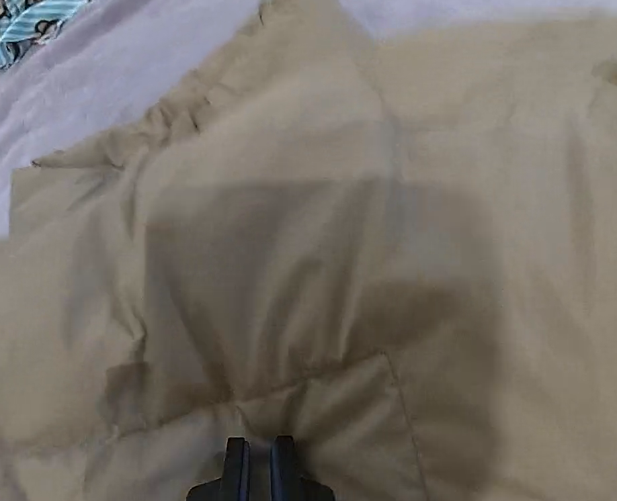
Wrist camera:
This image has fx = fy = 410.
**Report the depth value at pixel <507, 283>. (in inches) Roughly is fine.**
5

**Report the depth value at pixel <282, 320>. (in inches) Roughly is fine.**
5

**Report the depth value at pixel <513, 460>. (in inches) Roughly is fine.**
4

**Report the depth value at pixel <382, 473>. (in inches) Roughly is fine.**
4

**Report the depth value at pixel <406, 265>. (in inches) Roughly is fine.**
5

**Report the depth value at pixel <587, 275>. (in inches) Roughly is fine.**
4

